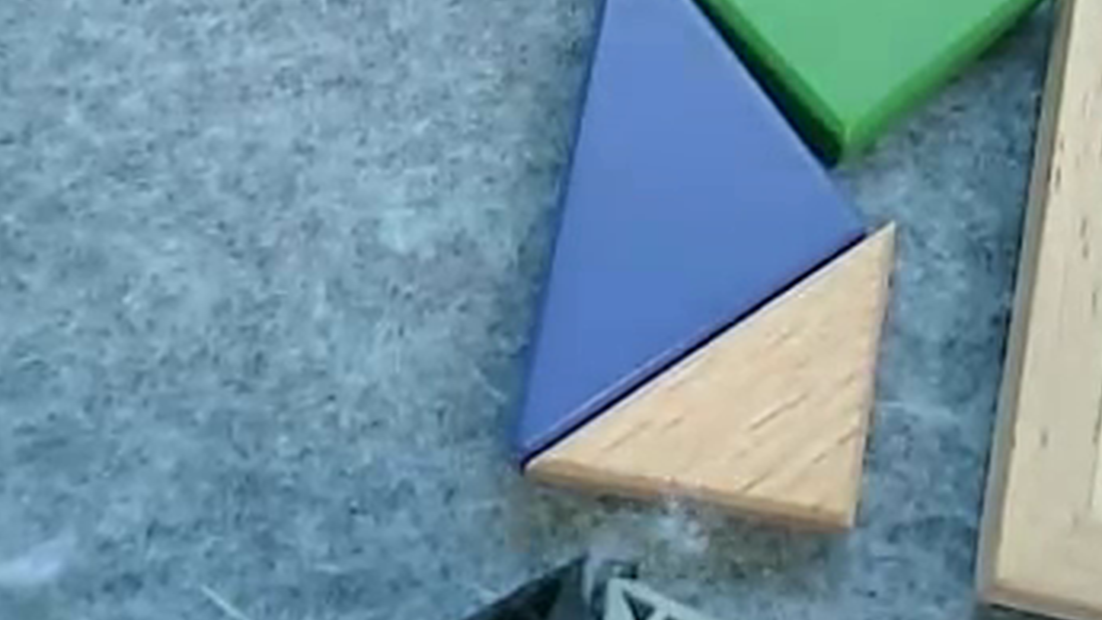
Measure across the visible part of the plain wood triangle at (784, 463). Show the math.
True span ~ 2.2 cm
Endpoints: (708, 345), (828, 530)
Apparent span = sqrt((828 - 708)**2 + (530 - 345)**2) = 221 px
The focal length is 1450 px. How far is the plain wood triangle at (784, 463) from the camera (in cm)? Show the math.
Distance from the camera = focal length * true span / apparent span = 1450 * 2.2 / 221 = 14.4 cm
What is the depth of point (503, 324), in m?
0.157
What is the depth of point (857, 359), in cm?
15.0
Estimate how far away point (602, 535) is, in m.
0.151
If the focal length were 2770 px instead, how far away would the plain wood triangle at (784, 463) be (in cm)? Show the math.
Distance from the camera = focal length * true span / apparent span = 2770 * 2.2 / 221 = 27.6 cm
